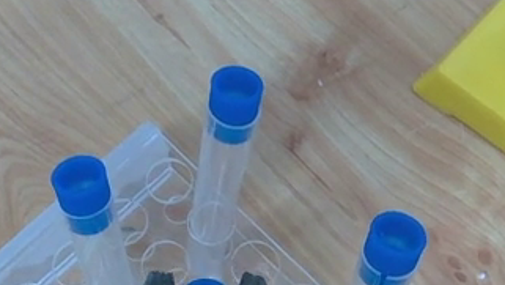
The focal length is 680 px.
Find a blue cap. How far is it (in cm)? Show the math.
Pixel: (235, 82)
Edge pixels: (236, 66), (236, 142)
Size in the image = 142 - 66 = 76 px
Physical size ≈ 1.9 cm
Distance from the camera = focal length * physical size / size in the image = 680 * 1.9 / 76 = 17.0 cm
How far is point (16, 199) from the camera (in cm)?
24.6
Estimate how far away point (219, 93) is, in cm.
16.0
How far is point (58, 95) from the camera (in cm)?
26.1
